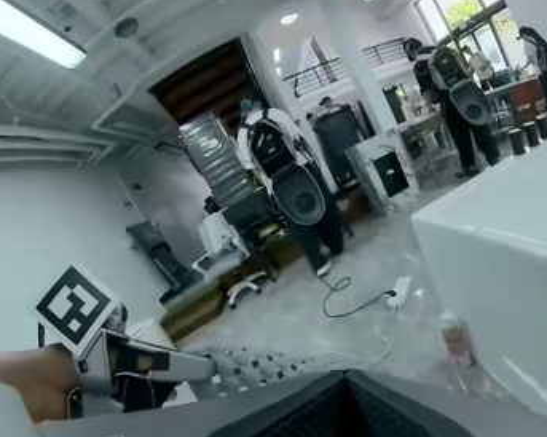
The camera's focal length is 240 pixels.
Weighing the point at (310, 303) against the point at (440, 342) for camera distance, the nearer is the point at (440, 342).
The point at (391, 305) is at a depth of 4 feet.
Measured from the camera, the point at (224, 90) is 11 feet away.
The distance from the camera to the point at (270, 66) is 9 feet.
